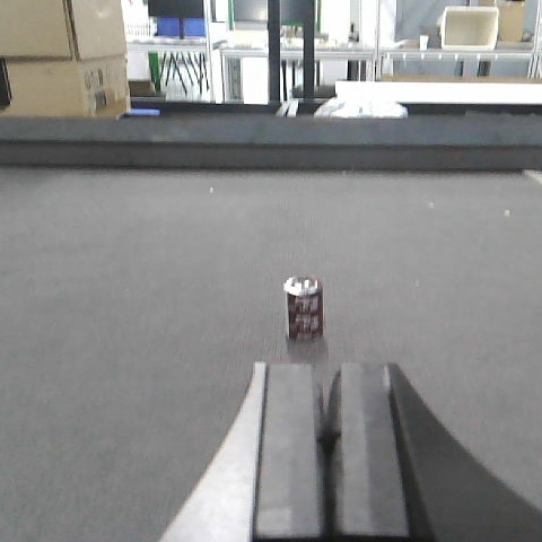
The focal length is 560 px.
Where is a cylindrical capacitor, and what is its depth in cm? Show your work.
Location: (305, 298)
Endpoints: (302, 277), (306, 340)
Apparent size = sqrt((306 - 302)^2 + (340 - 277)^2) = 63 px
Actual size ≈ 5.0 cm
Distance from the camera = focal length * actual size / apparent size = 560 * 5.0 / 63 = 44.4 cm
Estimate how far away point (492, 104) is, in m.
1.797
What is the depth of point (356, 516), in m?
0.078
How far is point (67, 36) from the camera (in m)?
0.872
